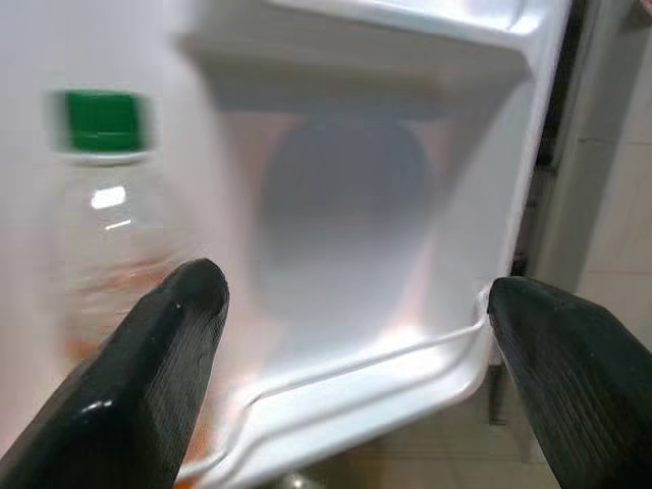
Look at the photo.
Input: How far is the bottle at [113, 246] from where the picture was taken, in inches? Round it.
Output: 6in
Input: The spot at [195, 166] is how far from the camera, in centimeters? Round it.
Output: 22cm
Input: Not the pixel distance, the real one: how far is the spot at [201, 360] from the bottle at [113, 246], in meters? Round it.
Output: 0.09m
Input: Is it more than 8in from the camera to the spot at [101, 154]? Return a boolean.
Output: false
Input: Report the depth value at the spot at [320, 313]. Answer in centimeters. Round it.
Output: 31cm
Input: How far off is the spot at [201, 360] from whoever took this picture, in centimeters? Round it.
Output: 8cm
